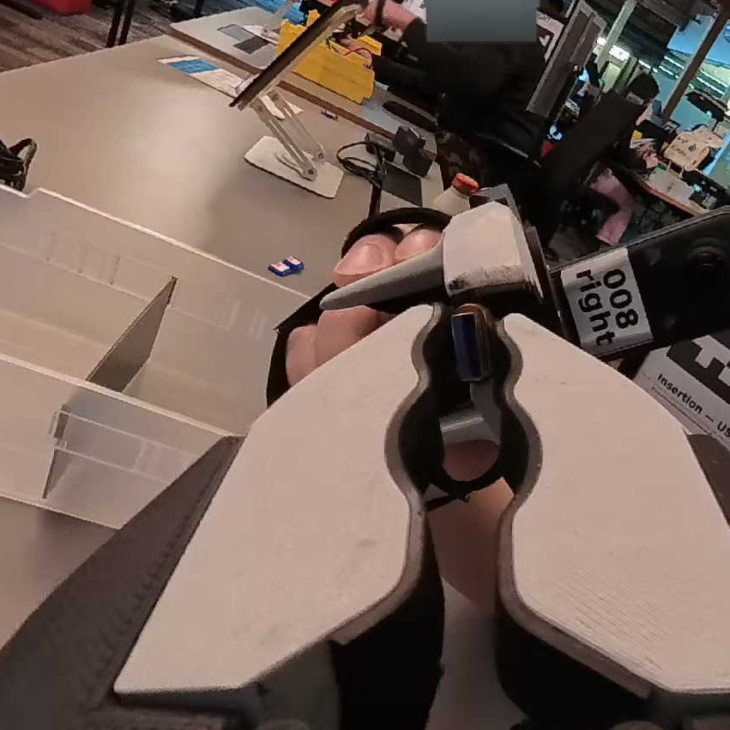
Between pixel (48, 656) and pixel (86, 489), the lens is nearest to pixel (48, 656).
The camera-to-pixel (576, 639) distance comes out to 6.6 cm.
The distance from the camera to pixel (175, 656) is 7.1 cm.
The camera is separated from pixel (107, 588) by 7.9 cm.
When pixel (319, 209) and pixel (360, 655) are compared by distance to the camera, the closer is pixel (360, 655).
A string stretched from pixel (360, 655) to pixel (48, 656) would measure 3.0 cm.
